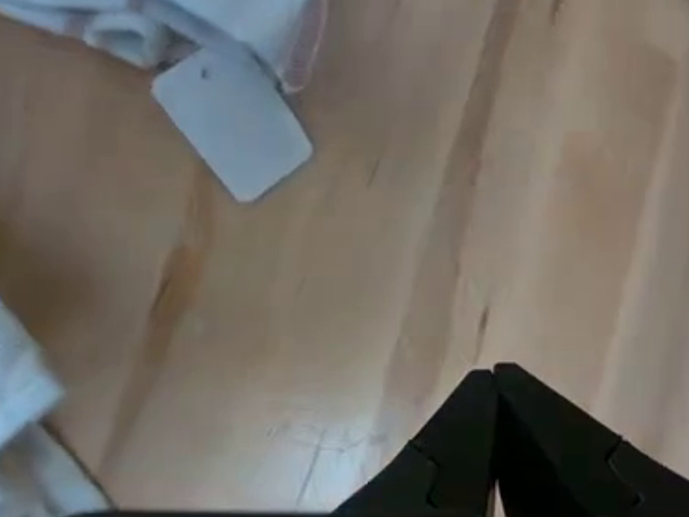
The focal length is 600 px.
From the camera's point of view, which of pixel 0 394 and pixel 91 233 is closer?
pixel 0 394

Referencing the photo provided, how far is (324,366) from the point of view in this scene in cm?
22.5

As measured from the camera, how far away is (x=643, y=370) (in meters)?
0.233

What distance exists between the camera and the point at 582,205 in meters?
0.237

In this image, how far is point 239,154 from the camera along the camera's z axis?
0.733ft

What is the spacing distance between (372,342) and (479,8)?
0.462 ft

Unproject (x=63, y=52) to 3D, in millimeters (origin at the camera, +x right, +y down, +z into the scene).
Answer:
(-95, -71, 228)

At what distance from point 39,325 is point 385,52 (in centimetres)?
15.7

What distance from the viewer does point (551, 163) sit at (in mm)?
238

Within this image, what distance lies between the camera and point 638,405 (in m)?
0.232

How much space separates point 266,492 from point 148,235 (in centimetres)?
10.1

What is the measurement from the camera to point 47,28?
0.711 feet

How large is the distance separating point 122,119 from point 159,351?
0.083 m

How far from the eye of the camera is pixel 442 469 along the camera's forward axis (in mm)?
64

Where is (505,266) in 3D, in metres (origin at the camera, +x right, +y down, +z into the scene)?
(0.064, 0.003, 0.233)

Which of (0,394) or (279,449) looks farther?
(279,449)

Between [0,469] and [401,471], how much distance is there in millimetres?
161

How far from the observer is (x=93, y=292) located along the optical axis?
0.727 feet

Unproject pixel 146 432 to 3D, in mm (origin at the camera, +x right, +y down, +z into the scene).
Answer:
(-67, 61, 218)

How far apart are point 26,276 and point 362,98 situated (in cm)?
13.2
